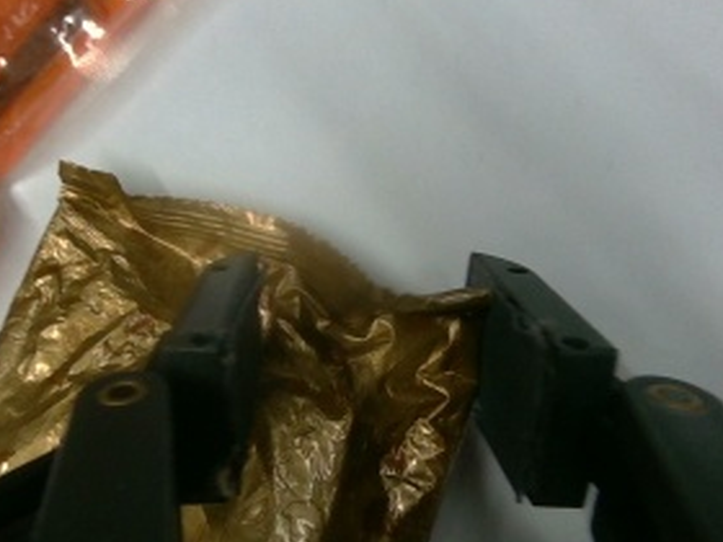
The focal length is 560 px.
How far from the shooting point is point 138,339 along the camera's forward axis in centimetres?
8.4

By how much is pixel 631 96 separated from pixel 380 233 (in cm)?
6.0

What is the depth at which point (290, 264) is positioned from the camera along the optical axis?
8.8 centimetres

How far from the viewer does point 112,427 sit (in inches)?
2.34

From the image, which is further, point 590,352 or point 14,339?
point 14,339

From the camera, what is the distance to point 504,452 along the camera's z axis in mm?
81

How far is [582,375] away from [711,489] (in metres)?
0.018

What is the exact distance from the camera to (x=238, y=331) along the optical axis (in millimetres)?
73

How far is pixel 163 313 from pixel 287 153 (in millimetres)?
55

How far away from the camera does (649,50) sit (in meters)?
0.127

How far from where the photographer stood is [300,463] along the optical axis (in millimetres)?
73

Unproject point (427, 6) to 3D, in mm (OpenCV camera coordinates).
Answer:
(15, -63, 135)

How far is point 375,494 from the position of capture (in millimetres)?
73

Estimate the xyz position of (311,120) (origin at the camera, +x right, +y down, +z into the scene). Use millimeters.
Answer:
(-12, -35, 129)

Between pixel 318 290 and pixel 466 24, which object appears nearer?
pixel 318 290

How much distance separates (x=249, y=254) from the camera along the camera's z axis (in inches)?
3.50

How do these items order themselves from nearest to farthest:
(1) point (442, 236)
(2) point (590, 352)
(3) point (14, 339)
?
(2) point (590, 352) < (3) point (14, 339) < (1) point (442, 236)

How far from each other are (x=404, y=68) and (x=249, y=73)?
0.037m

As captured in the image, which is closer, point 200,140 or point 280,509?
point 280,509

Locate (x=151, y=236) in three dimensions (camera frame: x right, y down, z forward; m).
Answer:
(-0.034, -0.006, 0.089)

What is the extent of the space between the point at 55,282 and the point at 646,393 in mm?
89

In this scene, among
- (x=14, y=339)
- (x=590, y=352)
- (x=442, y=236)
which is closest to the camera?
(x=590, y=352)

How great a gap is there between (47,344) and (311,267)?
0.152 feet
